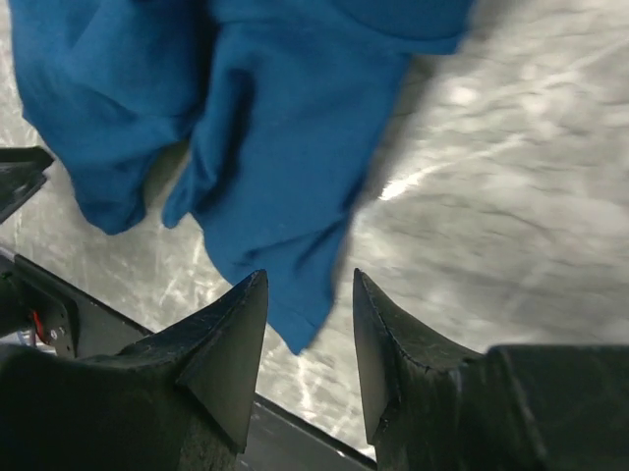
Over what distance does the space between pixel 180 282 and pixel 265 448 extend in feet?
0.44

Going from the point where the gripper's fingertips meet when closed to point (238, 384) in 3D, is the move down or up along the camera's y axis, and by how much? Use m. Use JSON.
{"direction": "down", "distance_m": 0.022}

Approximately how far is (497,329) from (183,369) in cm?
14.4

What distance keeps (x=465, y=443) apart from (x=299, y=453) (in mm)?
252

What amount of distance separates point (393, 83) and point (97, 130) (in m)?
0.16

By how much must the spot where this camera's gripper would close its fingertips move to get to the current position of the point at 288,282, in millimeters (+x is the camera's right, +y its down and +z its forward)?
(-13, 7, 57)

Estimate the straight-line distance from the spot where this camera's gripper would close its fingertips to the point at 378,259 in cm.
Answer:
5.1

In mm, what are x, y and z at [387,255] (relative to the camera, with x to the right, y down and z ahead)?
(31, 11, 185)

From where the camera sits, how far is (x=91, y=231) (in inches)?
12.65

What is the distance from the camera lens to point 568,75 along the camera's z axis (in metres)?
0.13

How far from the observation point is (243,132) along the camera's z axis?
0.18m

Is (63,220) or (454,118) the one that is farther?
(63,220)

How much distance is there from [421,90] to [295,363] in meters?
0.17

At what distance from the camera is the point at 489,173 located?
151mm

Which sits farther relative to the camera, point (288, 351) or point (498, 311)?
point (288, 351)

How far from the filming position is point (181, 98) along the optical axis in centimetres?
16.7

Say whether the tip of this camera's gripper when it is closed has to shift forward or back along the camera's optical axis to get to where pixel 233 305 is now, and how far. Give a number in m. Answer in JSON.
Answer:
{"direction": "back", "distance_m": 0.042}

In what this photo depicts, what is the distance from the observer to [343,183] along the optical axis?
16.7 centimetres

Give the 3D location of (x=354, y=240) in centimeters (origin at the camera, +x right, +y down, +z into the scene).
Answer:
(1.6, 0.4, 19.2)

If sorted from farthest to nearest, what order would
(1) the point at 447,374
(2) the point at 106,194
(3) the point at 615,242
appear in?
(2) the point at 106,194, (3) the point at 615,242, (1) the point at 447,374

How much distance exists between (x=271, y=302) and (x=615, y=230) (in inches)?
6.42

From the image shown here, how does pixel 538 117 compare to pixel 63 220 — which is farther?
pixel 63 220

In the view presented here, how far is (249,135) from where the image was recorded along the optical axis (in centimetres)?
17.9

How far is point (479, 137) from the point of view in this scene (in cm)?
15.0

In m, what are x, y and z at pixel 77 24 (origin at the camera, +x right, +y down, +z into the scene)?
(-0.103, -0.088, 0.161)

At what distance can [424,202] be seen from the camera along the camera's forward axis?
0.17 metres

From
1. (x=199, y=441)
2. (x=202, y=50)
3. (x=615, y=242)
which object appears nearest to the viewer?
(x=199, y=441)
